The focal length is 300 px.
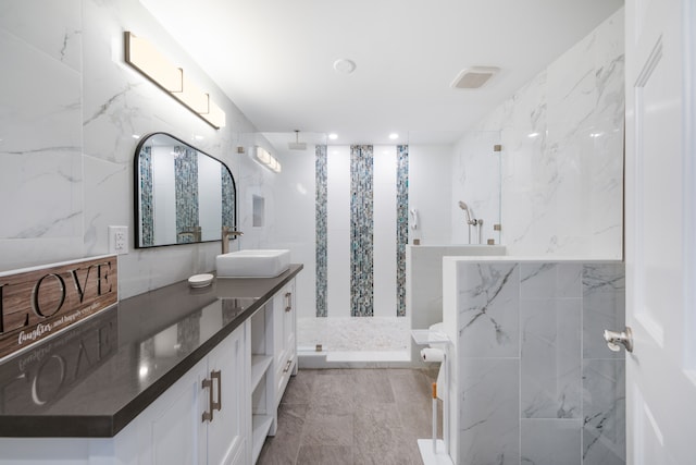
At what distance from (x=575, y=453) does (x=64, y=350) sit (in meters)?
2.11

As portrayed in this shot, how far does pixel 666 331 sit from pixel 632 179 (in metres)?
0.36

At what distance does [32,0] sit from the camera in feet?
3.09

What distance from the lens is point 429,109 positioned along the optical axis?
264 cm

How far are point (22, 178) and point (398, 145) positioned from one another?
2807 millimetres

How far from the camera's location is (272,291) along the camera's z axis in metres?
1.48

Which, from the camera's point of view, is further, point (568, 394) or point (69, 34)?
point (568, 394)

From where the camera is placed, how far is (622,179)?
4.83ft

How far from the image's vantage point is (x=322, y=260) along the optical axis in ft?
9.80

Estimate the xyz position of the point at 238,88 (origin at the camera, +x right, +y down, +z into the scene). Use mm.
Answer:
(-829, -1089, 2260)

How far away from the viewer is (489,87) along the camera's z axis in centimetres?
227

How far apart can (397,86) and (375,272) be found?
73.7 inches

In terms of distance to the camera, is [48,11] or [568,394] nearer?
[48,11]

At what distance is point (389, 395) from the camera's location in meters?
2.14

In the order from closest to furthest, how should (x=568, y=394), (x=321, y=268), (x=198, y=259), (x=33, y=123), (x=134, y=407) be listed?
(x=134, y=407)
(x=33, y=123)
(x=568, y=394)
(x=198, y=259)
(x=321, y=268)

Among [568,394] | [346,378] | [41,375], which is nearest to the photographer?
[41,375]

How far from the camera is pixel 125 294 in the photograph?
133cm

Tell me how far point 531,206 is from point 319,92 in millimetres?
1814

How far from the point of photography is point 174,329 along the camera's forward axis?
3.06 ft

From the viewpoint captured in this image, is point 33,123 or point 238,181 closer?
point 33,123

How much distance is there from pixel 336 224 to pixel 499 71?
182 centimetres

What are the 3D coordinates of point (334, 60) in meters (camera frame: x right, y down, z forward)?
(-0.09, -1.08, 1.88)

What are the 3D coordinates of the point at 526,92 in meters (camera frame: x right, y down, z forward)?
(1.33, -1.05, 2.22)
